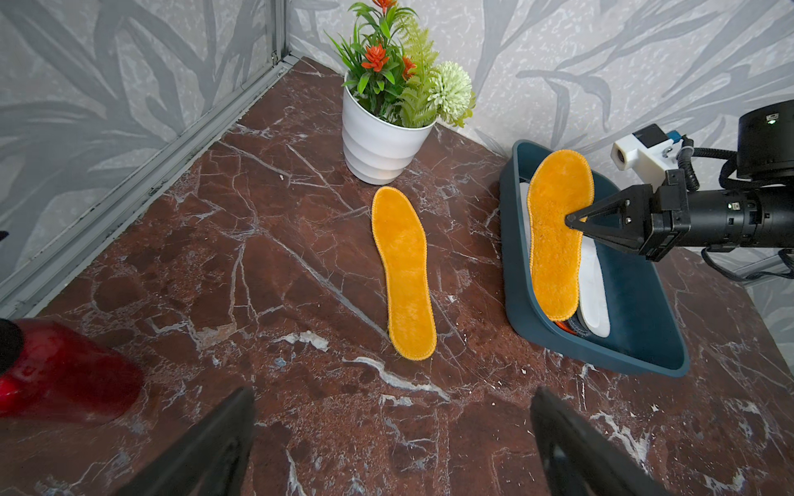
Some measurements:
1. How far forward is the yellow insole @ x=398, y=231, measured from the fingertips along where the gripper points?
~0.297 metres
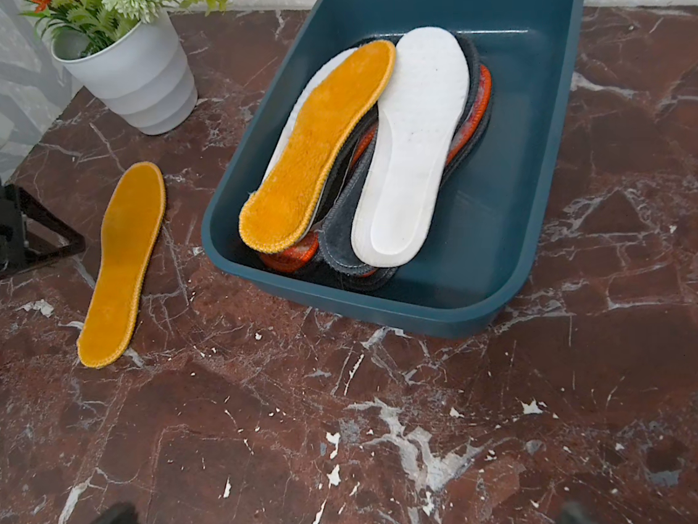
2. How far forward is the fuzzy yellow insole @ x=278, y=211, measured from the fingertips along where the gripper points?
~0.259 metres
